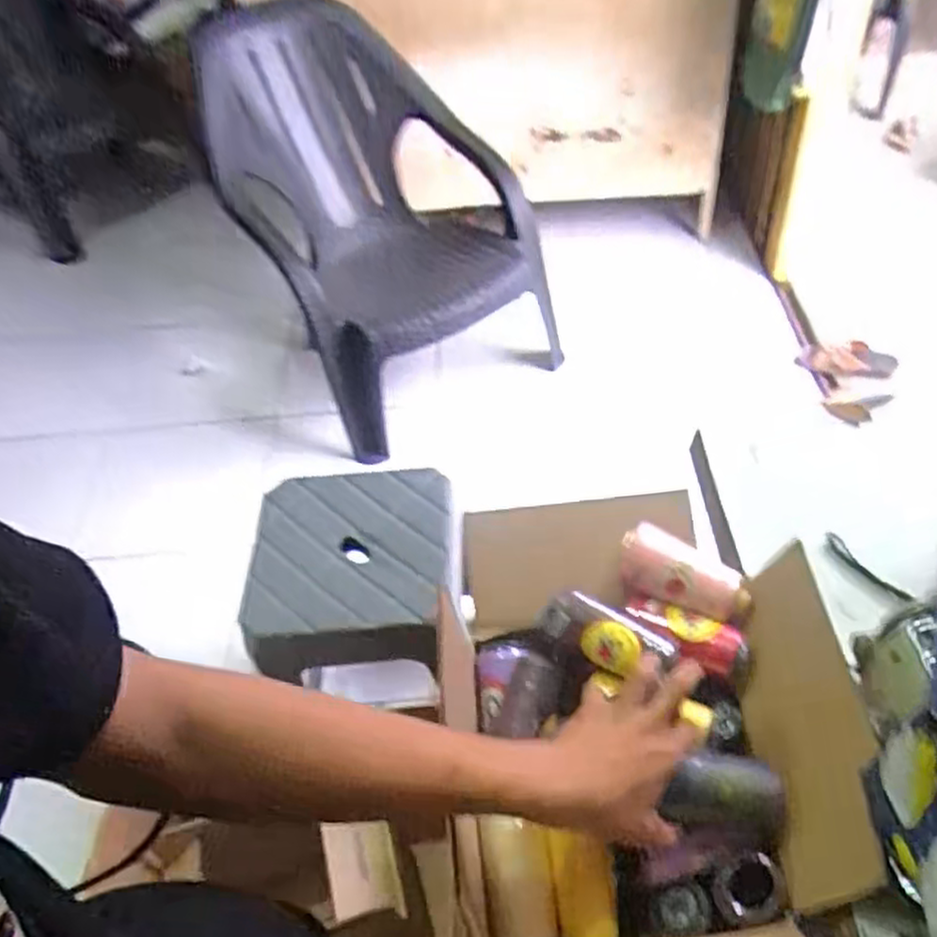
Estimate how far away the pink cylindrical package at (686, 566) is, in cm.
65.0
